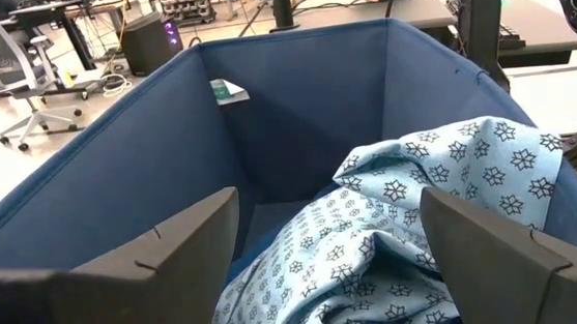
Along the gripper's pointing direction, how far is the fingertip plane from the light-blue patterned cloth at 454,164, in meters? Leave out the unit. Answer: 0.038
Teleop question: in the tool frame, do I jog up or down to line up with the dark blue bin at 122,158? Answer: down
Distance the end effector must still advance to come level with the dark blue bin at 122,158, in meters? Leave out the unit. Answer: 0.146
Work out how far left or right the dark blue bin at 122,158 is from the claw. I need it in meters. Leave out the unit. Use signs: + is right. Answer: -0.152
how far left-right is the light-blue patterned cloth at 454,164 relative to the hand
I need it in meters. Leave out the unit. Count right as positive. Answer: +0.057
